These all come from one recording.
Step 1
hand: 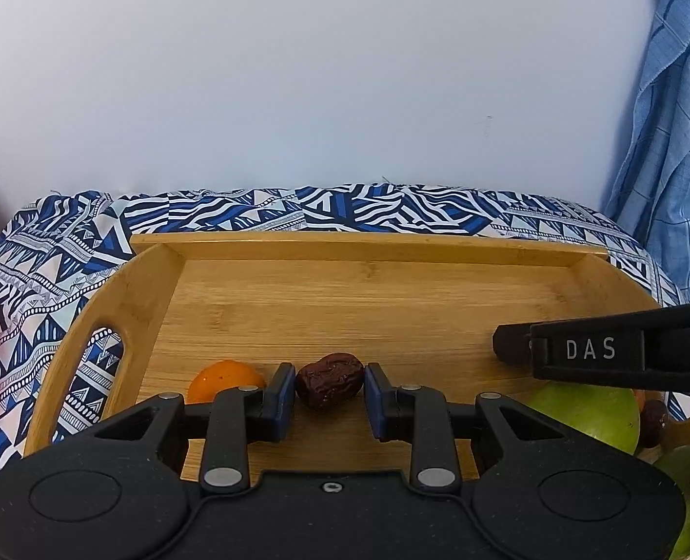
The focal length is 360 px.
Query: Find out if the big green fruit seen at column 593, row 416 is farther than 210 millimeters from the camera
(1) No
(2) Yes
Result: (1)
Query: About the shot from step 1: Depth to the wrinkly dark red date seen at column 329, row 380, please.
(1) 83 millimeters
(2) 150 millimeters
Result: (2)
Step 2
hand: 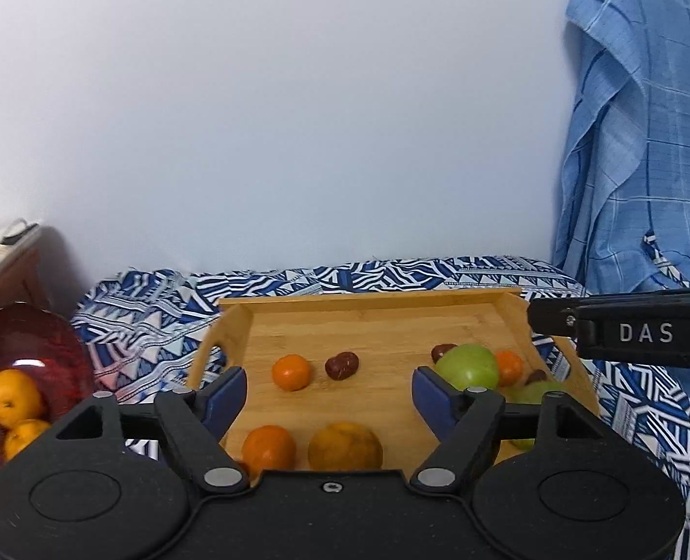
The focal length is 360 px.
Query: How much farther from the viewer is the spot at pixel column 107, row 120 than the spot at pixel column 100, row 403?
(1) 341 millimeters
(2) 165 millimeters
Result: (1)
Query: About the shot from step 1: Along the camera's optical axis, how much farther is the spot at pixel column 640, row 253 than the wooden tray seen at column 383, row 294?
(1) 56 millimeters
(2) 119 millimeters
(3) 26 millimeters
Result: (2)
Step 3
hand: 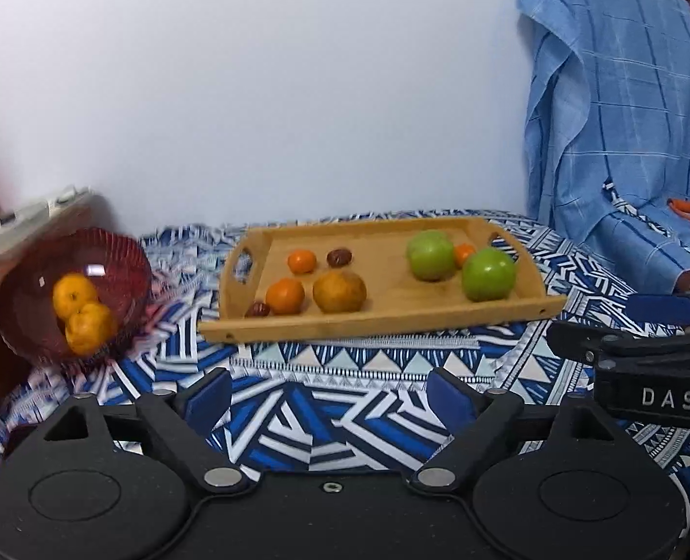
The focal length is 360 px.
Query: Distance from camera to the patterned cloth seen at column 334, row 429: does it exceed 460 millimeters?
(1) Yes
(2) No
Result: (2)
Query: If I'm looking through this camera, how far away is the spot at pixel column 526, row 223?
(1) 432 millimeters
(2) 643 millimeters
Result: (2)
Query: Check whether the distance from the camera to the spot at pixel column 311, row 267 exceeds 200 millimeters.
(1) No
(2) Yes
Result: (2)
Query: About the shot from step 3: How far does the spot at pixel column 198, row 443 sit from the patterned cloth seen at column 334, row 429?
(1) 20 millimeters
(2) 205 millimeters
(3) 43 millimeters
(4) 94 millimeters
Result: (2)
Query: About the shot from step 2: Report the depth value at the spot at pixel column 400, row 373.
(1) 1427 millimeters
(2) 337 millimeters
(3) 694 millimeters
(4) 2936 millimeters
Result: (2)
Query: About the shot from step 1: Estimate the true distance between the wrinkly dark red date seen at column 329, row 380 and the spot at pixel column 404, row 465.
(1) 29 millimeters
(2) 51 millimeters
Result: (2)
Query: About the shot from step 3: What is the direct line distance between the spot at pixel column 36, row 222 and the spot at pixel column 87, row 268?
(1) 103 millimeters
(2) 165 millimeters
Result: (2)
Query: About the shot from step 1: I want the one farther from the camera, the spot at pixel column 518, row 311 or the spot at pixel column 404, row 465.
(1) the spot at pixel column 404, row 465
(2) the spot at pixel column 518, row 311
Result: (2)
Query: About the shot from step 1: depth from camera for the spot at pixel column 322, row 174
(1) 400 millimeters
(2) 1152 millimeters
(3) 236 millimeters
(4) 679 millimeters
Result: (1)
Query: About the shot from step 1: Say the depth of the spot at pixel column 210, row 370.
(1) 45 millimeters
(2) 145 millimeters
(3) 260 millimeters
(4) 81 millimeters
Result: (2)
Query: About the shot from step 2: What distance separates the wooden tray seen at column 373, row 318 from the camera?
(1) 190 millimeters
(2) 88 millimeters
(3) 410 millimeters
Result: (3)
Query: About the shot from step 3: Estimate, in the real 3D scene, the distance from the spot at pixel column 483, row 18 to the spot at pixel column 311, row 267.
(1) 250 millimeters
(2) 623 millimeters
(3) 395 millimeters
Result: (2)
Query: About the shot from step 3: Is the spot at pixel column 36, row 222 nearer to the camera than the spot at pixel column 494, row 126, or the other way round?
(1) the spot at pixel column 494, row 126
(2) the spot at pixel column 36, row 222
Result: (2)
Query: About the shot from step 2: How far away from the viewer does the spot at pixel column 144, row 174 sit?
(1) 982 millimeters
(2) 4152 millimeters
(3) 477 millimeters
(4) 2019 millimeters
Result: (3)
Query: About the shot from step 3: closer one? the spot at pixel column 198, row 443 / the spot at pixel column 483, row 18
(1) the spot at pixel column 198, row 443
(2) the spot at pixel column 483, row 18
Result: (1)
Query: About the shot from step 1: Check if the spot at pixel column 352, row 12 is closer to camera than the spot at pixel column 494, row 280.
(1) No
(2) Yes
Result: (1)
